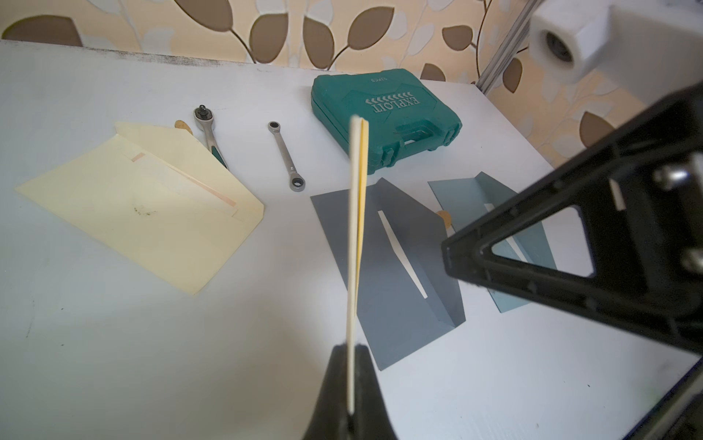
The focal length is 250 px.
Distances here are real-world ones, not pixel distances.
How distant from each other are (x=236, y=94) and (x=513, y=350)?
55.3 centimetres

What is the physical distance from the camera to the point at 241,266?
0.273 meters

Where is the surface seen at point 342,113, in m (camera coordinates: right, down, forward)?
(-0.014, -0.160, 0.395)

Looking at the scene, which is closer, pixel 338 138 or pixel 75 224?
pixel 75 224

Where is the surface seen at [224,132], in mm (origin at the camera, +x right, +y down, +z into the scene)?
(-193, -123, 374)

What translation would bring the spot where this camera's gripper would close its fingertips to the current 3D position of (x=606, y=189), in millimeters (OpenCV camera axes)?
(102, -62, 2)

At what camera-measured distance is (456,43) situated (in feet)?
2.131

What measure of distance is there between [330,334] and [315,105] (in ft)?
1.171

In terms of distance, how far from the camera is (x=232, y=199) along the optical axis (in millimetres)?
313

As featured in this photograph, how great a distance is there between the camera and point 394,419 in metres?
0.231

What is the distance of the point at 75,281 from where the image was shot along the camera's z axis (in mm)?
228

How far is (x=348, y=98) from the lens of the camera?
1.360 feet

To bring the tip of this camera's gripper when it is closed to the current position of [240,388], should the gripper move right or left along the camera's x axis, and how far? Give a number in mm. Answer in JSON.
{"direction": "left", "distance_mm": 97}

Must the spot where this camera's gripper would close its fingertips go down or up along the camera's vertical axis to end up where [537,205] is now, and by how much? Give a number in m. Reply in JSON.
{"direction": "up", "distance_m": 0.056}

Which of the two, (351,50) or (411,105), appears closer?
(411,105)

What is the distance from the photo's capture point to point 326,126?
0.434 meters

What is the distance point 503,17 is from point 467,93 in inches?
7.26

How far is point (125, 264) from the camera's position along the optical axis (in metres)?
0.245

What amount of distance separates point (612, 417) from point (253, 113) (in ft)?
2.031

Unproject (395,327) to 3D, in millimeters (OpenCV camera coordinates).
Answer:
(50, 115, 278)

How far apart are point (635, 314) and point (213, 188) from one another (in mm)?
365

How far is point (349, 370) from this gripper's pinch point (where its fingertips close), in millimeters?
18

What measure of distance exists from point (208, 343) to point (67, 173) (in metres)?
0.255

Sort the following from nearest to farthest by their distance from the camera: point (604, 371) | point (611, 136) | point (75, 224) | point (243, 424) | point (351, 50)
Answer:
point (611, 136), point (243, 424), point (75, 224), point (604, 371), point (351, 50)

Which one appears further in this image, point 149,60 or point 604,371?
point 149,60

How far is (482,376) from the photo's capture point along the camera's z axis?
0.273 metres

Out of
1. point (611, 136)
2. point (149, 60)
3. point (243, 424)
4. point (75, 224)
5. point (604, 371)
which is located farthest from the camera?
point (149, 60)
